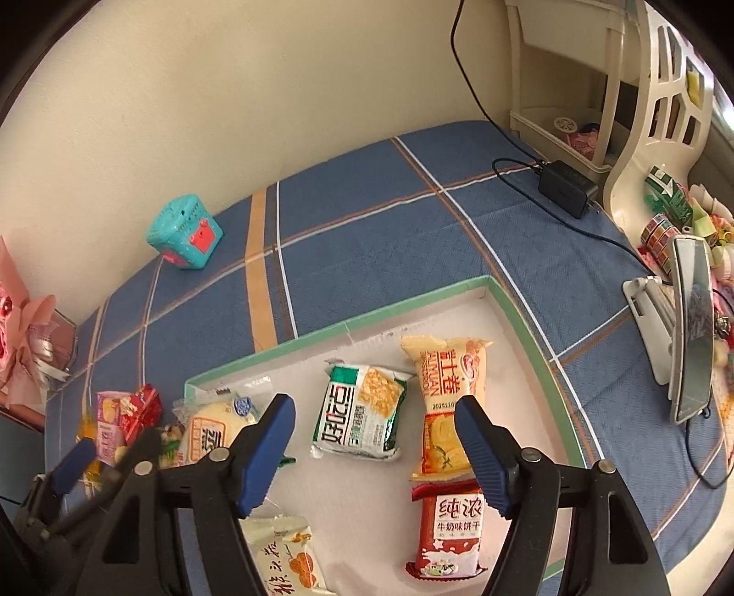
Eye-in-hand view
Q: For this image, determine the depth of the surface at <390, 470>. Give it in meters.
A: About 0.187 m
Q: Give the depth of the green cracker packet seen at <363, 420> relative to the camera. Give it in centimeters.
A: About 18.2 cm
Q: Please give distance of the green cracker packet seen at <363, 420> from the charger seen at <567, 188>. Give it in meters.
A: About 0.320 m
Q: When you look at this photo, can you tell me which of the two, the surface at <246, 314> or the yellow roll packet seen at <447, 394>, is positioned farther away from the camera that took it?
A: The surface at <246, 314>
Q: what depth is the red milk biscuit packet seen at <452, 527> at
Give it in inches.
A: About 5.5 in
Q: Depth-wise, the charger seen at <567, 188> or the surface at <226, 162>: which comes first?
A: The charger seen at <567, 188>
